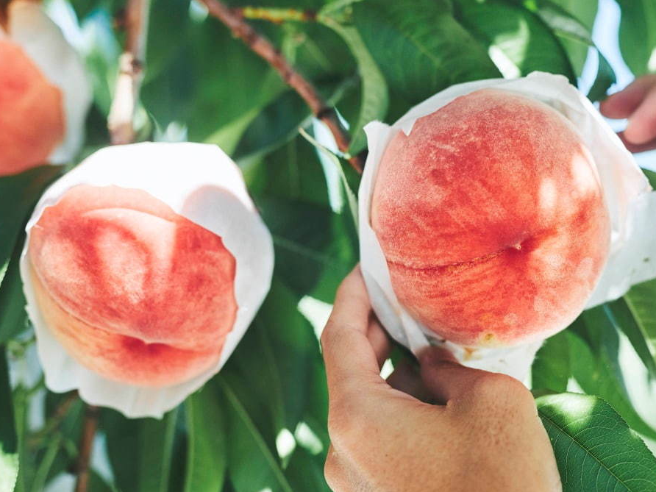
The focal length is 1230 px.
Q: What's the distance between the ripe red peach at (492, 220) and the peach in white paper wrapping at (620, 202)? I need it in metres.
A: It's about 0.069 metres.
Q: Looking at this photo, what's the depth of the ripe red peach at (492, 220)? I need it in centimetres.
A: It's about 38.8 centimetres away.
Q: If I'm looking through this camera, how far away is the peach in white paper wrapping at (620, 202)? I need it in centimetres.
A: I'd say 44.0 centimetres.
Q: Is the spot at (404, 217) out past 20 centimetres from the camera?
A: yes
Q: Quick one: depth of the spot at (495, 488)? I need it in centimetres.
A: About 34.2 centimetres from the camera.
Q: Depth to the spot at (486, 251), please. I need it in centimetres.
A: Close to 39.1 centimetres.
